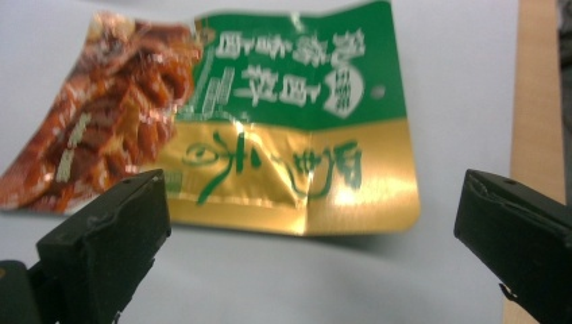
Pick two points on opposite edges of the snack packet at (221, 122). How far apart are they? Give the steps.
True span ≈ 22.3 cm
Edges: (38, 130), (404, 116)
Apparent span = √((404 - 38)² + (130 - 116)²) = 366 px
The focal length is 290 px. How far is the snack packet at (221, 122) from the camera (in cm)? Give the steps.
Depth = focal length · true span / apparent span = 290 · 22.3 / 366 = 17.7 cm
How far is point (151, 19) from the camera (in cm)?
26.2
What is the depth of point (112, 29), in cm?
23.5
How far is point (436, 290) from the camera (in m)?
0.14
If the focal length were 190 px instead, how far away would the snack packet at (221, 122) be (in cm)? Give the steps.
Depth = focal length · true span / apparent span = 190 · 22.3 / 366 = 11.6 cm
